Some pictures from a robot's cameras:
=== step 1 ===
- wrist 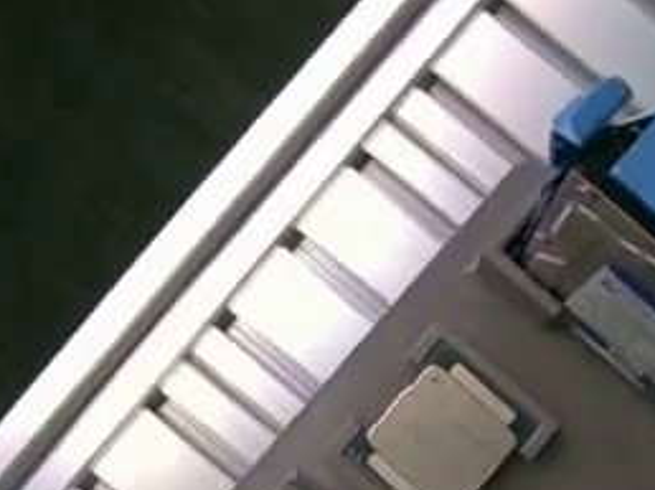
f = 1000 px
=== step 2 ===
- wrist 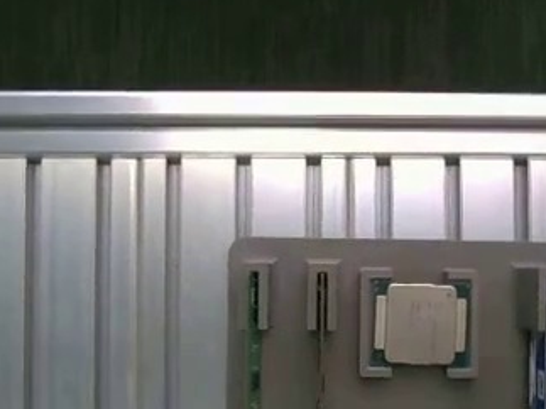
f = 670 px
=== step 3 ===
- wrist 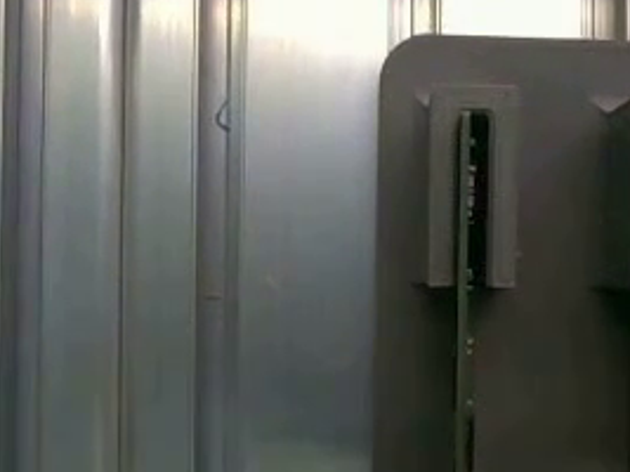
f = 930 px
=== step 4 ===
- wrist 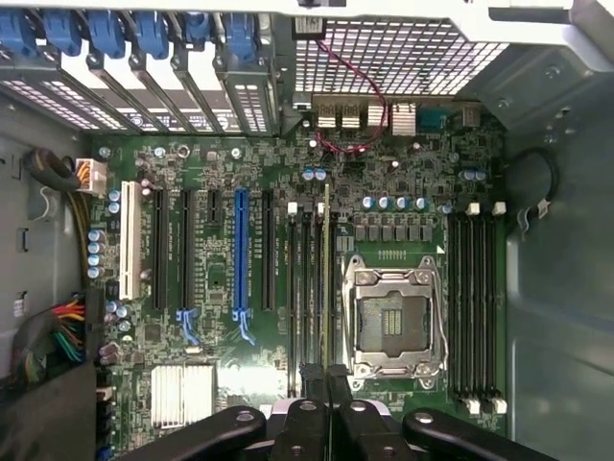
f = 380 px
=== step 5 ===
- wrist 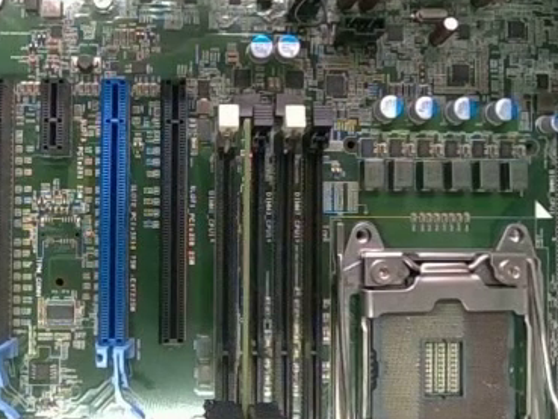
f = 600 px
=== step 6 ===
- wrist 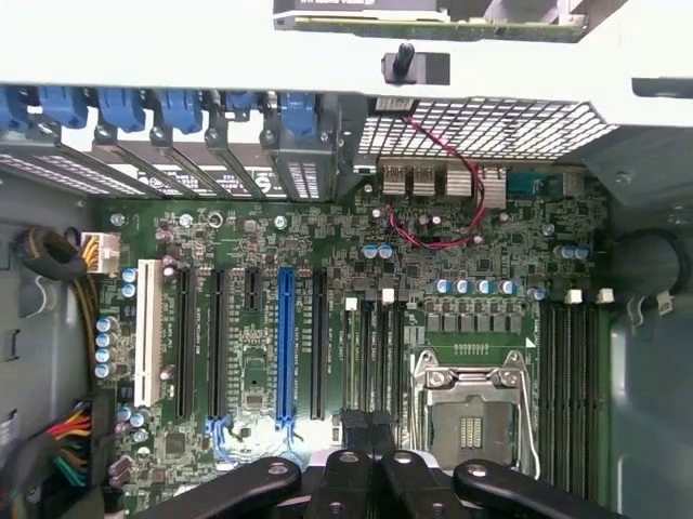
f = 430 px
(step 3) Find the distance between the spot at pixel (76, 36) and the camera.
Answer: about 7.7 inches
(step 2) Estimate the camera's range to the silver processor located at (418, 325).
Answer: about 13.8 inches
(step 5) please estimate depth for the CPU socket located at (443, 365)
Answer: about 8.7 inches
